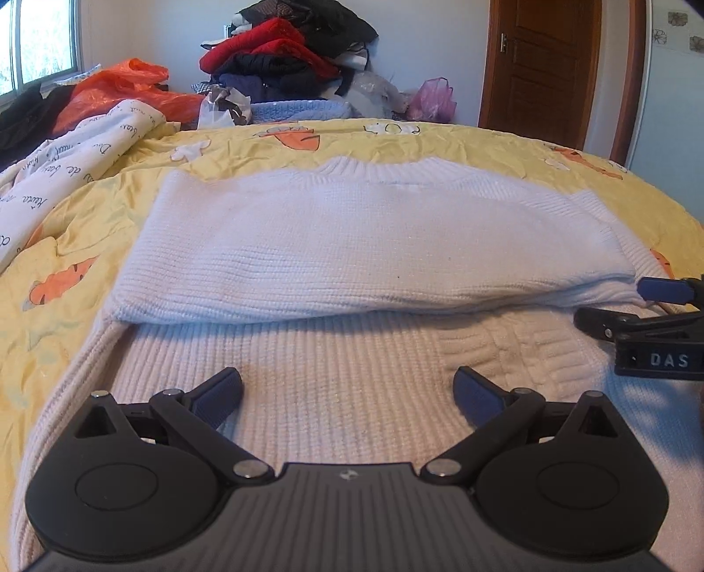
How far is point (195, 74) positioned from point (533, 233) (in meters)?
2.54

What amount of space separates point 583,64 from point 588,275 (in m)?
2.62

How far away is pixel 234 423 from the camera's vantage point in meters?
0.12

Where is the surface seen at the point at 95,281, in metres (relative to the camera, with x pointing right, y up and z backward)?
(-0.190, 0.008, -0.194)

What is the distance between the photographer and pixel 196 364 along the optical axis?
0.478 ft

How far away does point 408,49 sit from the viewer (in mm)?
1713

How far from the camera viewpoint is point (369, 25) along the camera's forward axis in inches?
63.40

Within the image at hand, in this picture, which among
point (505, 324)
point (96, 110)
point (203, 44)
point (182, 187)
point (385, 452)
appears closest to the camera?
point (385, 452)

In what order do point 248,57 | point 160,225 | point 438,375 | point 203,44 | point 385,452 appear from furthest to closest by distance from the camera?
point 203,44 → point 248,57 → point 160,225 → point 438,375 → point 385,452

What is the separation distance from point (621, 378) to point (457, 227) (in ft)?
0.50

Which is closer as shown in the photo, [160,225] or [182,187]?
[160,225]

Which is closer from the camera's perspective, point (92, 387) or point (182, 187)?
point (92, 387)

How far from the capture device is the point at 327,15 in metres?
1.32

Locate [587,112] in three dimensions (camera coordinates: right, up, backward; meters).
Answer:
(1.821, 1.371, -1.721)

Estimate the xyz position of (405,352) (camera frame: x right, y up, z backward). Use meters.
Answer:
(0.028, -0.029, -0.157)

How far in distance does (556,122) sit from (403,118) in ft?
4.08

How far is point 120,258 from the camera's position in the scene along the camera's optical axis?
0.710ft

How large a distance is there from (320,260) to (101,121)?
1.762 feet

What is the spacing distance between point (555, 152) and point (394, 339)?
0.63m

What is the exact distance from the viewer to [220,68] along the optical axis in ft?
4.24

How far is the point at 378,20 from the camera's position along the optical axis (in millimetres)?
1592

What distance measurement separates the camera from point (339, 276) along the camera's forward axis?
0.17m

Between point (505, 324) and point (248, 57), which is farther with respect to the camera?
point (248, 57)
